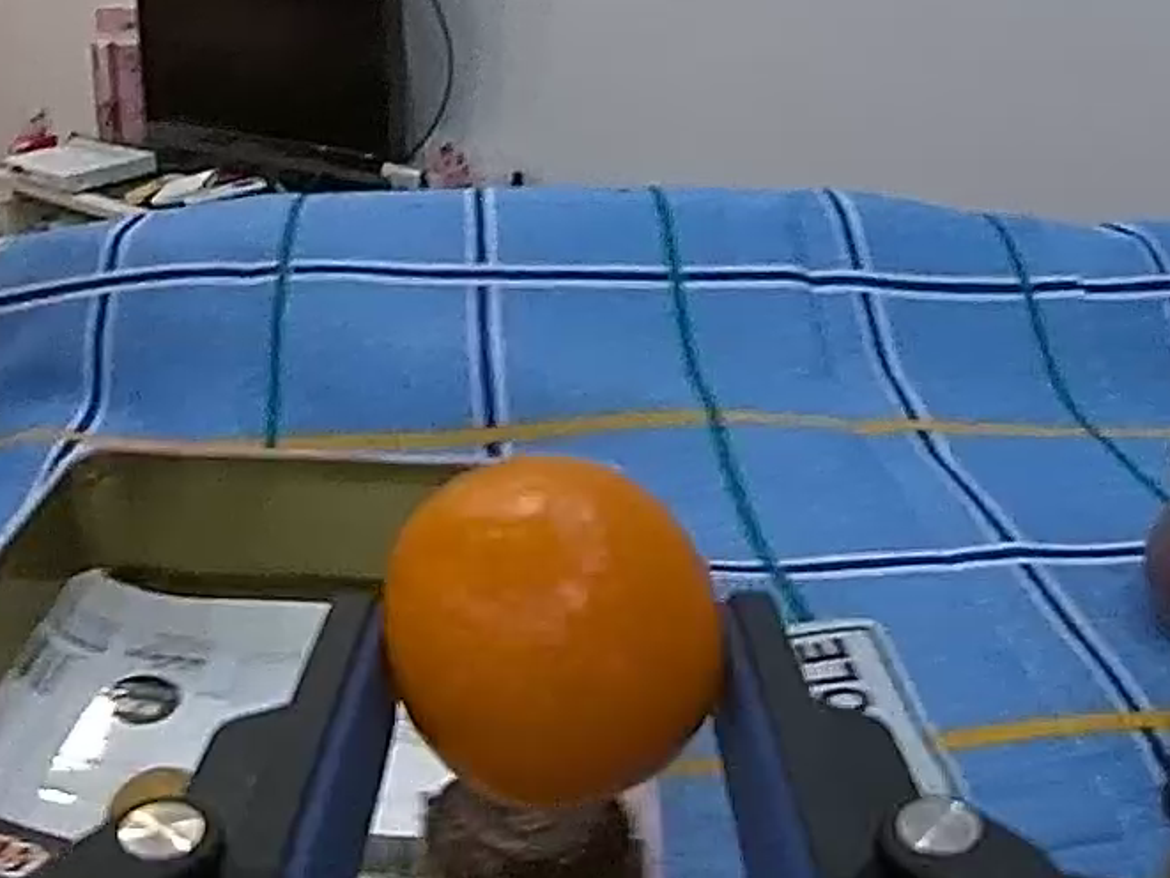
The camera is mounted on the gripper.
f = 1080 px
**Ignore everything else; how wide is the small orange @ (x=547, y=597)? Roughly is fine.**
Approximately 3 cm.

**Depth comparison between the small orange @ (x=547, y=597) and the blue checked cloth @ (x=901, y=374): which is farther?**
Looks like the blue checked cloth.

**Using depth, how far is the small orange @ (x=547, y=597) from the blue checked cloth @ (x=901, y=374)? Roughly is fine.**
Somewhere around 33 cm.

